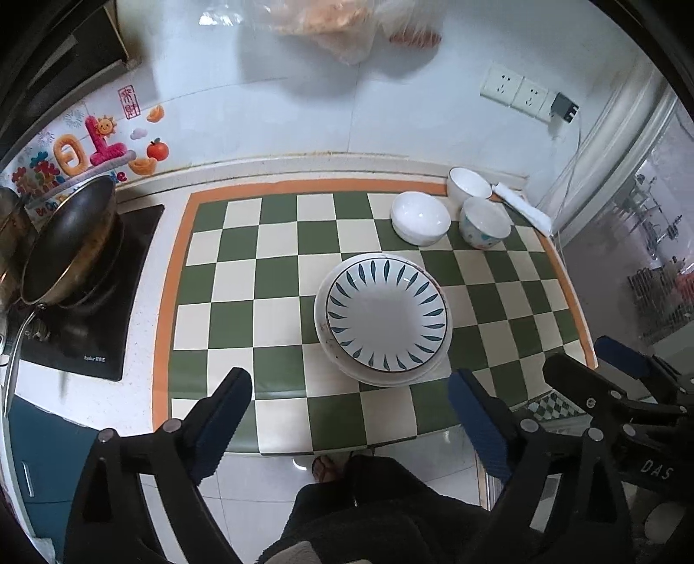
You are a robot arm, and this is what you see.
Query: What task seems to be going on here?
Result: Sorting or stacking dishes
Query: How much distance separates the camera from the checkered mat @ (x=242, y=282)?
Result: 42.6 cm from the camera.
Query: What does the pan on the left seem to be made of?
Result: It seems to be made of metal.
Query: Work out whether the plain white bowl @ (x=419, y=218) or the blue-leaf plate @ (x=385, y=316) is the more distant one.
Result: The plain white bowl is deeper.
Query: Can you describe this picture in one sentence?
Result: A kitchen counter with a green and white checkered mat holds a stack of plates and a few white bowls, with a pan on a cooktop to the left and black gripper arms in the foreground.
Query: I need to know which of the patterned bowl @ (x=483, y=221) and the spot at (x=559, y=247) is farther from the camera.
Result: The spot at (x=559, y=247).
